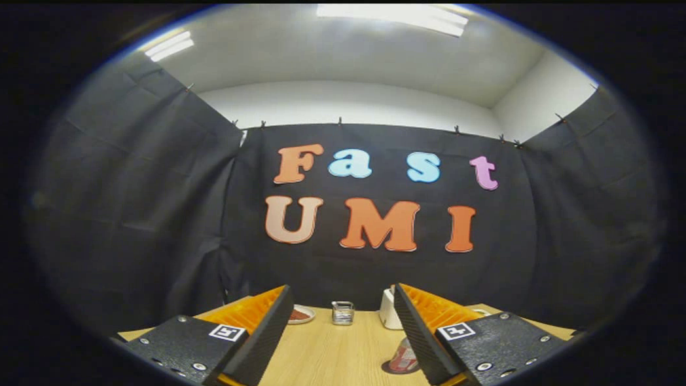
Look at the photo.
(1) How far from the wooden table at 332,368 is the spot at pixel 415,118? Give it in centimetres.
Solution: 196.2 centimeters
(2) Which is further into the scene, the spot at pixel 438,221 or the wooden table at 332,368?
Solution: the spot at pixel 438,221
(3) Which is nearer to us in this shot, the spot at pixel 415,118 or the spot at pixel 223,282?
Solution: the spot at pixel 223,282
